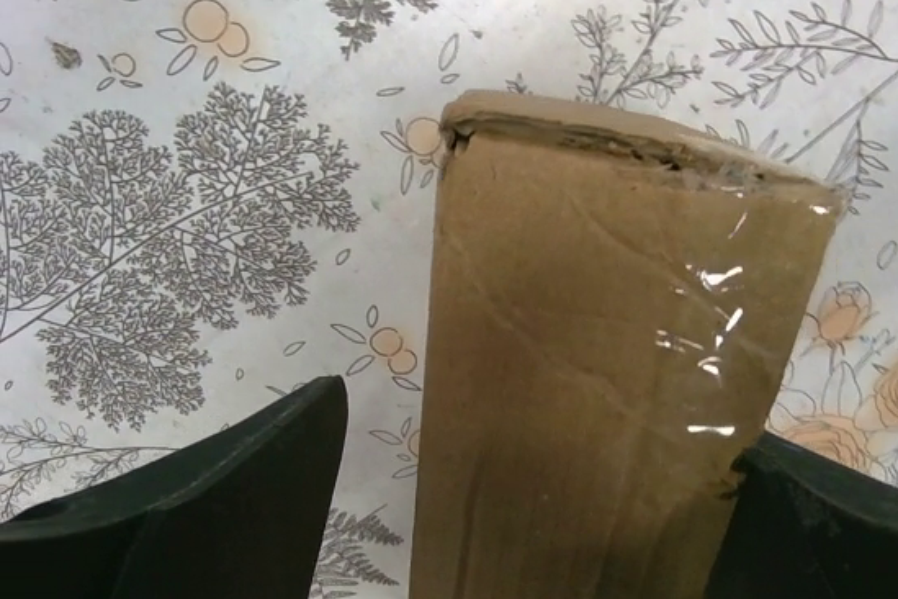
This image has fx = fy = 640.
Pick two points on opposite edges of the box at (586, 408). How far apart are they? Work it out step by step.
Actual size ≈ 5.1 cm
Edges: (425, 396), (762, 422)
Size in the image = √((762 - 425)² + (422 - 396)²) = 338 px
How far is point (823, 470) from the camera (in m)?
0.091
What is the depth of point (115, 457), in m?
0.203
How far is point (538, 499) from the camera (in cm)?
9.8
